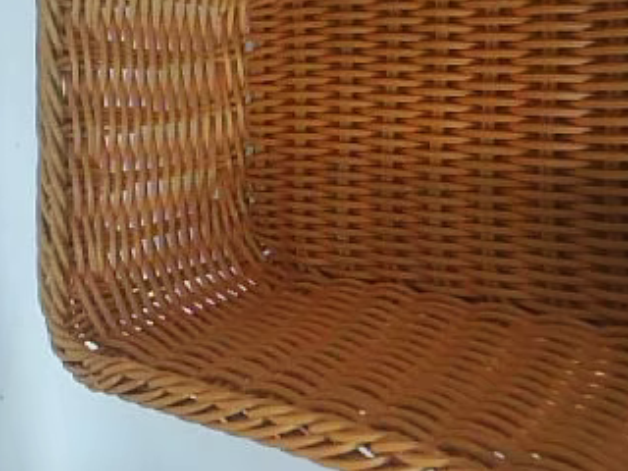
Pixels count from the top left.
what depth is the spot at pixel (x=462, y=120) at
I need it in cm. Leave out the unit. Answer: 33.4
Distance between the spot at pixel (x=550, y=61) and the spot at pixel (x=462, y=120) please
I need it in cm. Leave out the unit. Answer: 3.7
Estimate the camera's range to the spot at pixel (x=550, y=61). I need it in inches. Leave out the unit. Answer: 12.2
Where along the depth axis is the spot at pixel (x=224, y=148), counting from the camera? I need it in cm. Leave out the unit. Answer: 40.3
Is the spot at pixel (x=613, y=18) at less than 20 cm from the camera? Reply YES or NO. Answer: NO.
